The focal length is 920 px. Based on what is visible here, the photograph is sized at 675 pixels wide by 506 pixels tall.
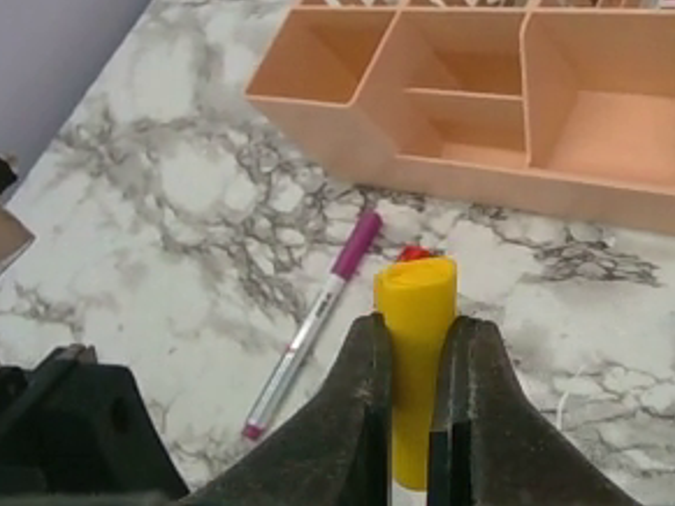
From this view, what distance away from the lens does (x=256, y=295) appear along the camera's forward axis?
56.0 centimetres

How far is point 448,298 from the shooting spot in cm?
13.6

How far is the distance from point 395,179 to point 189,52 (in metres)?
0.289

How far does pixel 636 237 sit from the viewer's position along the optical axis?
42.8 cm

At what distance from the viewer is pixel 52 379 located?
0.211m

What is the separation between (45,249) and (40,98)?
0.161 metres

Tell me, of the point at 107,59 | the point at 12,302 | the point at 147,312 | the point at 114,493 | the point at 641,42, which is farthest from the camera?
the point at 107,59

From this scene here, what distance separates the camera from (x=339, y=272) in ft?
1.698

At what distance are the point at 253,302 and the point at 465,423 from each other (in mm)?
467

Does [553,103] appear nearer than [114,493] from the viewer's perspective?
No

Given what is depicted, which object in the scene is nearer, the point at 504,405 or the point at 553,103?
the point at 504,405

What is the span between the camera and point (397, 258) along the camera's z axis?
1.627 ft

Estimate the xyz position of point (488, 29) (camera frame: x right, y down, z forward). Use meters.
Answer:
(0.075, -0.111, 0.442)

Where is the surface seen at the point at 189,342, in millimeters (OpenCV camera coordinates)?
(-88, 54, 574)

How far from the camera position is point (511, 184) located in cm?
44.8

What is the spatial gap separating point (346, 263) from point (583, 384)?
161 mm

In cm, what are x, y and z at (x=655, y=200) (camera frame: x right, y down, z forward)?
(14.1, -2.3, 39.1)

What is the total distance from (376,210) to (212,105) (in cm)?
20.3

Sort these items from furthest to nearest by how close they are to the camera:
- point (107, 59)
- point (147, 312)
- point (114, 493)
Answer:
point (107, 59) > point (147, 312) > point (114, 493)

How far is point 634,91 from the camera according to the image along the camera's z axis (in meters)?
0.432

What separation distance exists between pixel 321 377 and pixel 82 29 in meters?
0.456

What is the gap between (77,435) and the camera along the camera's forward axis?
0.670ft

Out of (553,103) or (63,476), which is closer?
(63,476)
